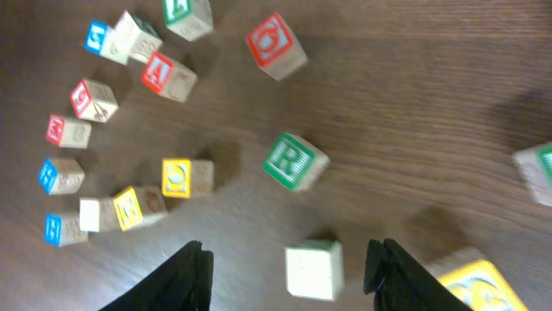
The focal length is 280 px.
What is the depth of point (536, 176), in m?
0.15
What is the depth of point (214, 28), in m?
0.27
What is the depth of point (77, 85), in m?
0.36
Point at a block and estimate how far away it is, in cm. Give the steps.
Location: (272, 42)
Edge pixels: (259, 25), (291, 73)
Apparent size = √((291 - 259)² + (73 - 25)²) = 58 px
Real size ≈ 4.4 cm
Depth = focal length × real size / apparent size = 280 × 4.4 / 58 = 21.2 cm
